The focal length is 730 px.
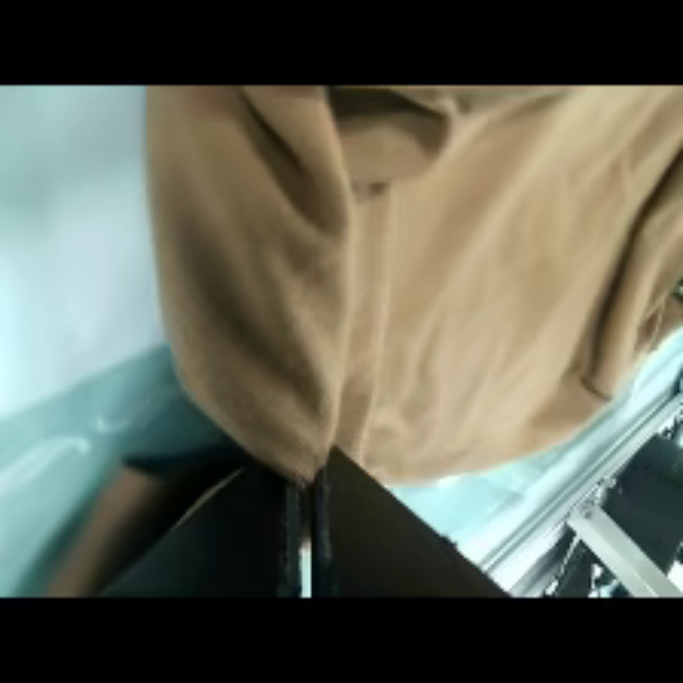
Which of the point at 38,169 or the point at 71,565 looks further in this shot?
the point at 71,565

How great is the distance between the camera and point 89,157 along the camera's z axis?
0.146 m

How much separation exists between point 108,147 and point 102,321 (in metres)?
0.042

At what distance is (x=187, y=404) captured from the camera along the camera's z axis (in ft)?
0.672

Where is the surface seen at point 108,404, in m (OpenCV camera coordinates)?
(-0.053, 0.013, 0.185)

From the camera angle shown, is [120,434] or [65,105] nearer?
[65,105]

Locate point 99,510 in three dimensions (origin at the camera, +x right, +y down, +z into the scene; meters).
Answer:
(-0.061, 0.044, 0.203)

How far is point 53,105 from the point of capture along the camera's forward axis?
0.135 m

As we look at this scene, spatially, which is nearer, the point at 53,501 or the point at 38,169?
the point at 38,169

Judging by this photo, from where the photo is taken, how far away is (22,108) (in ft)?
0.430

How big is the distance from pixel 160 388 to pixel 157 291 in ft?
0.101

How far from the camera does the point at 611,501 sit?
62.8cm

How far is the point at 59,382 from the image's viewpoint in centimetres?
17.1

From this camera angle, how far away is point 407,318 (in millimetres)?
253

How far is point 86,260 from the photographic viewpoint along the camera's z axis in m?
0.158

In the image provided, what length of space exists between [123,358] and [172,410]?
0.027 meters

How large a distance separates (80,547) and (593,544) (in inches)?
20.18

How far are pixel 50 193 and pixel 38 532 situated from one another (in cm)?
9.4

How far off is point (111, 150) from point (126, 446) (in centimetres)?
8.3

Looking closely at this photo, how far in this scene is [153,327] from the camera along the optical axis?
0.182 metres

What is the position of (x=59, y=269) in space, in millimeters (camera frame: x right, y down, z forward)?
(-55, -18, 155)
